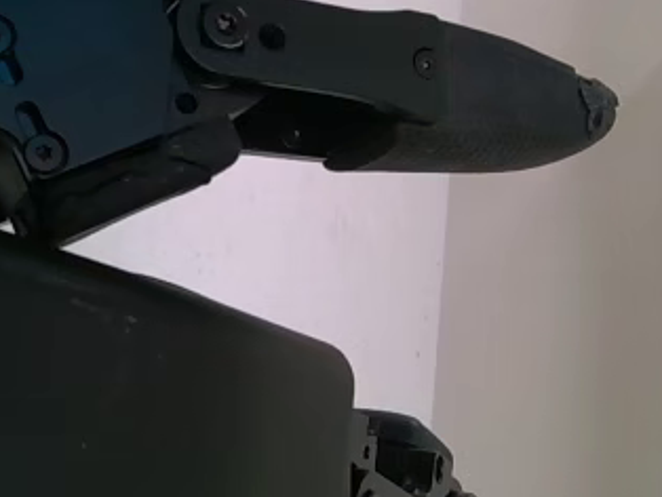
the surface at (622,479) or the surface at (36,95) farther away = the surface at (622,479)
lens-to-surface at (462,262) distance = 77.6 centimetres
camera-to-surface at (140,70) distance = 8.1 centimetres
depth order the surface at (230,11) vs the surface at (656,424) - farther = the surface at (656,424)
